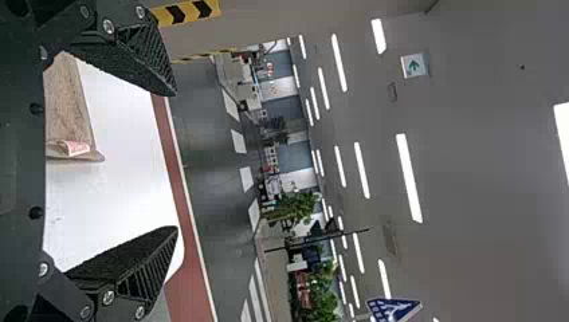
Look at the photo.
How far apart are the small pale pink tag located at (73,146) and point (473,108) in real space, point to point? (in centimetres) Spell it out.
Two hundred eighty-seven centimetres.
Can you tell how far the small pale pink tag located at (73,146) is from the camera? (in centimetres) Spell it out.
Twenty-eight centimetres.
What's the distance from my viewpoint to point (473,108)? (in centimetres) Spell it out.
Two hundred forty-eight centimetres.
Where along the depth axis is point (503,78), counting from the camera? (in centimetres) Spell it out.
Two hundred nine centimetres.
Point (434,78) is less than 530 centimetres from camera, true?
Yes.
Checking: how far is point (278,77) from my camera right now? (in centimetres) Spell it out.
Nine hundred sixty-seven centimetres.
